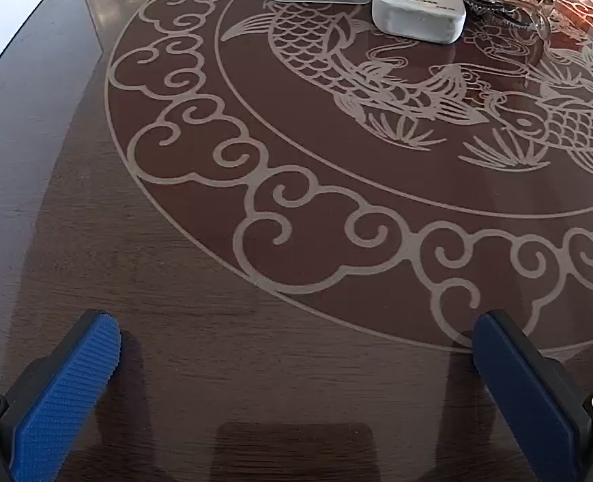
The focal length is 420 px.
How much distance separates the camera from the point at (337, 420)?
10.6 centimeters
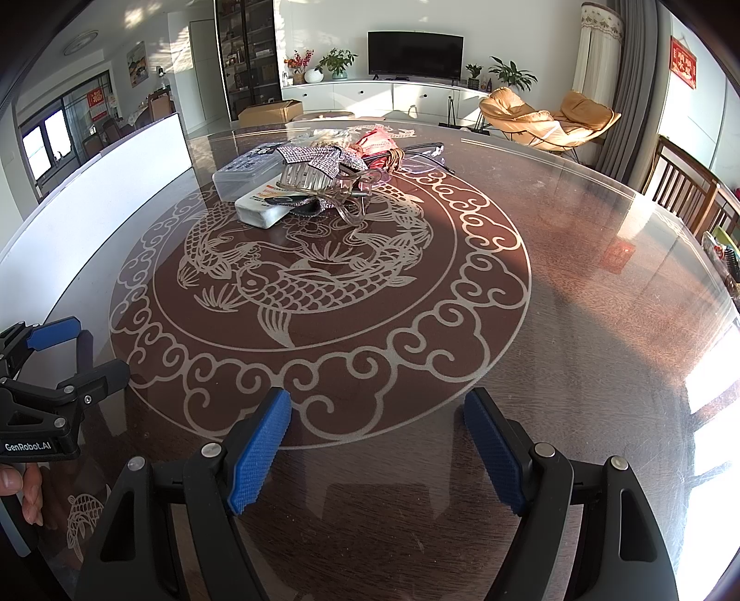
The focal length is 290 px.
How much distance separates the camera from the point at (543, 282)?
17.1 centimeters
